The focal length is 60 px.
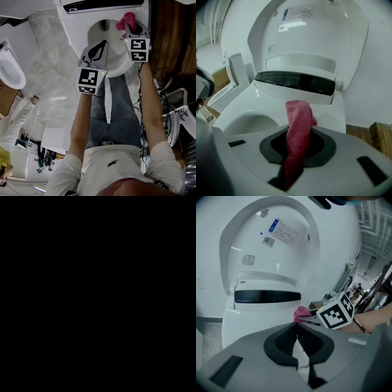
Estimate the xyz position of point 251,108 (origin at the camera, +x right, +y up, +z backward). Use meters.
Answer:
(-0.149, -0.037, -0.177)

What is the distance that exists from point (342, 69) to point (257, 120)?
443 mm

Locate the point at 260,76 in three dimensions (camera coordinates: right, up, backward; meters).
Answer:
(-0.138, 0.086, -0.212)

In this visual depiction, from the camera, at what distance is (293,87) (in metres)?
0.149

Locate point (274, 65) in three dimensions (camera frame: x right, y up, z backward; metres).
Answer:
(-0.099, 0.160, -0.256)

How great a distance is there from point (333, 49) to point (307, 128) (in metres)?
0.226

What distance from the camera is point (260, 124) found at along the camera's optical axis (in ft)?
0.955

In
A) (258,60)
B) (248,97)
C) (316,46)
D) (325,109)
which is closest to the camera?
(325,109)

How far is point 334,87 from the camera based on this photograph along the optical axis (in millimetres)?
120

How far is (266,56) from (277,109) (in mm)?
271

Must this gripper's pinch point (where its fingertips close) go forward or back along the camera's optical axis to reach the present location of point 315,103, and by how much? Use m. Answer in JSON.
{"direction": "forward", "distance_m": 0.028}

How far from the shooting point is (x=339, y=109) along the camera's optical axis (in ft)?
0.368

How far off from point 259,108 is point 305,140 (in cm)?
16.9

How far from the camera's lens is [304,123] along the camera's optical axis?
77mm

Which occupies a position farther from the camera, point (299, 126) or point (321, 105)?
point (321, 105)

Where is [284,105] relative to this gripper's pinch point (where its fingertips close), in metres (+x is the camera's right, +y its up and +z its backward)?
(-0.027, 0.028, -0.050)

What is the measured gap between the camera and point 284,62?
9.16 inches

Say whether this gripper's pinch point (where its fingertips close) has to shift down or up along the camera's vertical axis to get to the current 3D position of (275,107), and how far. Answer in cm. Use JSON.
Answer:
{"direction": "up", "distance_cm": 2.3}

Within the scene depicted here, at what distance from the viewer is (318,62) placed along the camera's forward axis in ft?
0.565

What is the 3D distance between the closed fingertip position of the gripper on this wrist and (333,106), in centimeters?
9.9

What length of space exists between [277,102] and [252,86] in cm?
17.2

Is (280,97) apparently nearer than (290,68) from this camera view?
Yes

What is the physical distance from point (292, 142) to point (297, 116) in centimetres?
3.5

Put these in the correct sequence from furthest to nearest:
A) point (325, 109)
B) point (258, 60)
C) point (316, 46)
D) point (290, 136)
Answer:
point (258, 60), point (316, 46), point (325, 109), point (290, 136)

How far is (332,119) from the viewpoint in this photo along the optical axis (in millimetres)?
106

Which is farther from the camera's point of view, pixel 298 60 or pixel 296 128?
pixel 298 60

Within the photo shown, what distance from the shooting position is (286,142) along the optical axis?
0.069 metres
